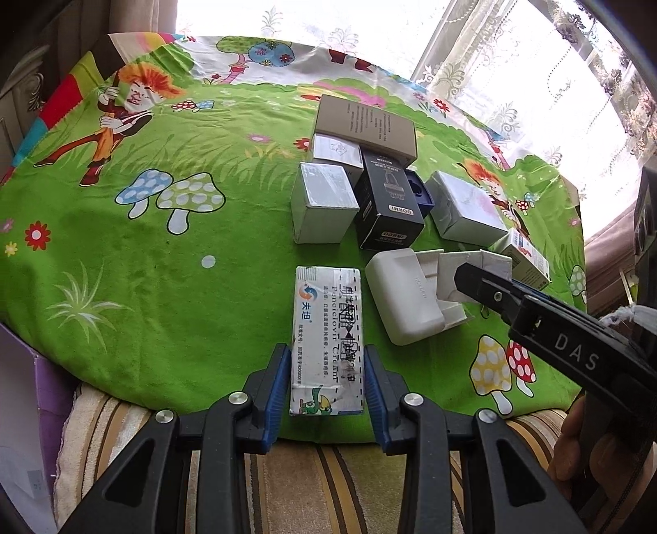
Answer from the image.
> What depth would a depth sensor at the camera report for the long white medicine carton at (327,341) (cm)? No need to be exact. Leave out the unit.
11
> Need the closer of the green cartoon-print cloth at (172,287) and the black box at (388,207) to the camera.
green cartoon-print cloth
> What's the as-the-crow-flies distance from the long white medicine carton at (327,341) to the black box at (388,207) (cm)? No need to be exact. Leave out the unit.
10
